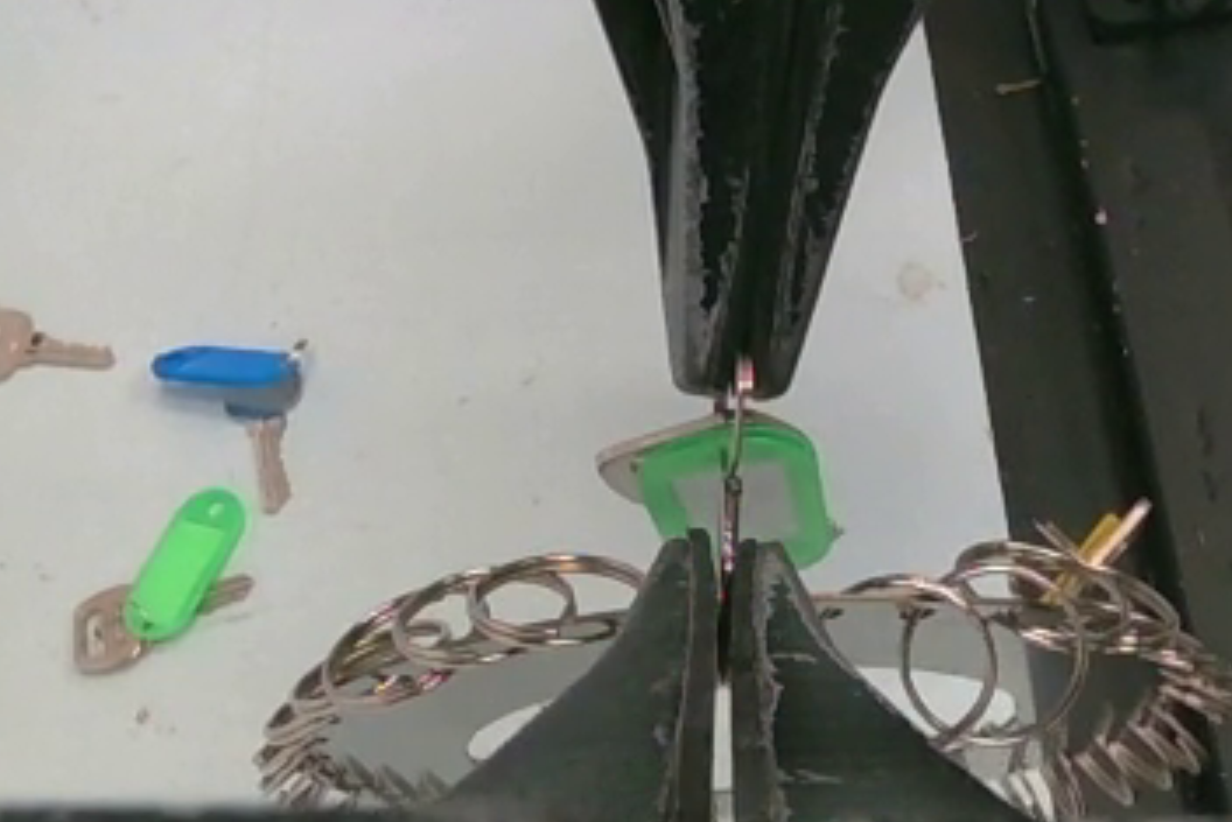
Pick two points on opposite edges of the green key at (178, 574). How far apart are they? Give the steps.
Physical size ~ 4.9 cm
Opposite edges: (141, 638), (229, 491)
Size in pixels = sqrt((229 - 141)**2 + (638 - 491)**2) = 171 px
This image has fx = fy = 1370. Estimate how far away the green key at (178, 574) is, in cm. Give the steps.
Depth = focal length * physical size / size in pixels = 1370 * 4.9 / 171 = 39.3 cm
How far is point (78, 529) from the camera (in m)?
0.412
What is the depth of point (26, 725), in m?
0.386
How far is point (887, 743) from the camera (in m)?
0.091
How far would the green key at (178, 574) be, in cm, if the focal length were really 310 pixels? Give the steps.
Depth = focal length * physical size / size in pixels = 310 * 4.9 / 171 = 8.9 cm
